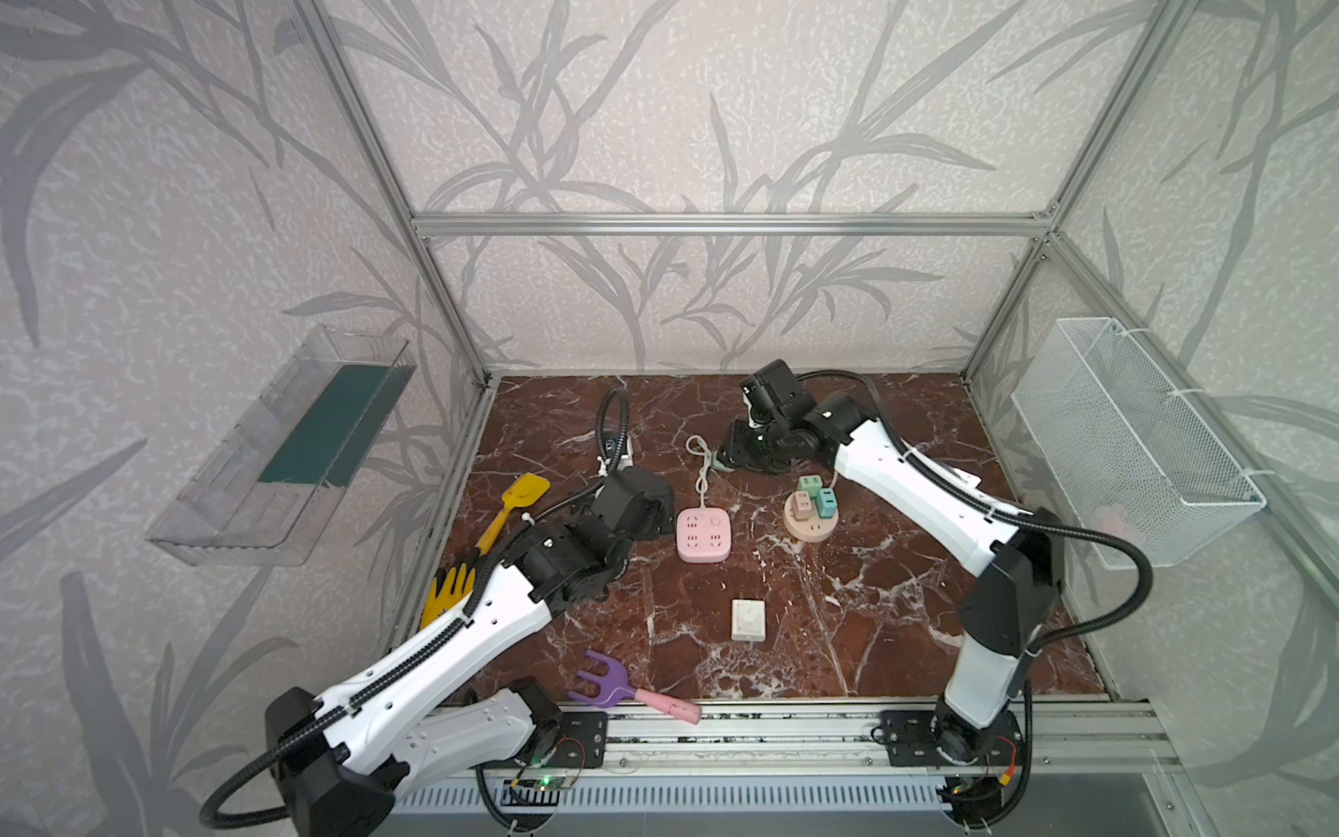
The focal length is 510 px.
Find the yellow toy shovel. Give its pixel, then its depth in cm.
(519, 493), 101.5 cm
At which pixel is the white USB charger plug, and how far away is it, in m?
(747, 619), 0.844 m
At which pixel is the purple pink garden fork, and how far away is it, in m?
(614, 691), 0.780 m
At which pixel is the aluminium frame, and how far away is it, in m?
(425, 227), 0.957 m
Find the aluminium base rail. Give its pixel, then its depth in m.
(1065, 742), 0.767 m
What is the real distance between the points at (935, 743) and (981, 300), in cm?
87.5
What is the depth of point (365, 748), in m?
0.39
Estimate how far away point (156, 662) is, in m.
0.54
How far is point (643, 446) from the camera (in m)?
1.11
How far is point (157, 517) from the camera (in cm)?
53.7
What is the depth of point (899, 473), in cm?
52.7
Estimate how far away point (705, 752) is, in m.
0.75
